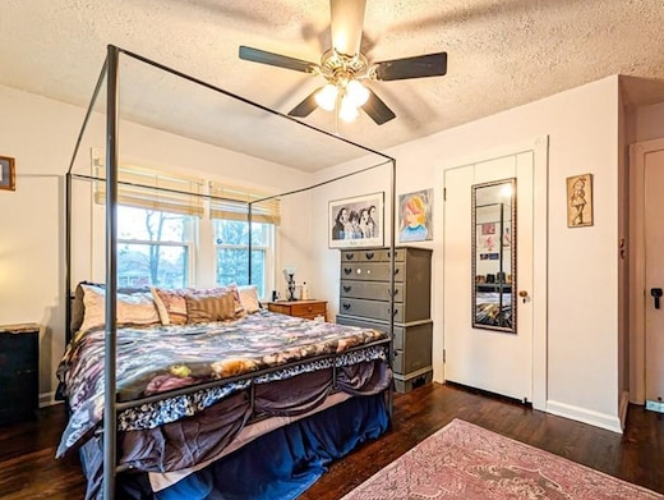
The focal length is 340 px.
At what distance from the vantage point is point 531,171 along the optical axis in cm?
302

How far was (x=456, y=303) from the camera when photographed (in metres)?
3.54

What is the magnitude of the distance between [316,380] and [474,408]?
168cm

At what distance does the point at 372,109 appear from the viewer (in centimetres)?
244

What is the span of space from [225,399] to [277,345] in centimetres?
52

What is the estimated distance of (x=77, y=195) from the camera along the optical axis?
3420 mm

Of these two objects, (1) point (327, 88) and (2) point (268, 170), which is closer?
(1) point (327, 88)

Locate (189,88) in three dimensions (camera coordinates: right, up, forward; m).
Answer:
(-1.18, 1.33, 3.02)

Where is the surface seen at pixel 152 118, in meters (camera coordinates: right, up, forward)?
(-1.78, 1.30, 3.62)

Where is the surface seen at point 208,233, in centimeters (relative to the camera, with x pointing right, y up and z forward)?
(-146, 18, 421)

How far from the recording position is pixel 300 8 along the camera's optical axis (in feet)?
6.69

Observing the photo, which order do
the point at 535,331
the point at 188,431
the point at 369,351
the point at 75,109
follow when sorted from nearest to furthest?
1. the point at 188,431
2. the point at 369,351
3. the point at 535,331
4. the point at 75,109

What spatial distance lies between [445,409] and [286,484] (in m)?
1.60

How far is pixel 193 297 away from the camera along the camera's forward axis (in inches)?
130

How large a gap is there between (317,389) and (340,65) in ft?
6.48

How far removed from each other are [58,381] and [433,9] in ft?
13.5

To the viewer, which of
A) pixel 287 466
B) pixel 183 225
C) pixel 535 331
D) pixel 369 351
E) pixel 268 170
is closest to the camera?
pixel 287 466

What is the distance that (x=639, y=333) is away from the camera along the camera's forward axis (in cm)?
292

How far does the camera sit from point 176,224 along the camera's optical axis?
4.06 metres

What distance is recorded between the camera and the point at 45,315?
319 cm

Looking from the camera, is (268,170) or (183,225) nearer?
(183,225)

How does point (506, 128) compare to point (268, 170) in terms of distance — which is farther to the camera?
point (268, 170)

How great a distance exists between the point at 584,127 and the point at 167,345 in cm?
354
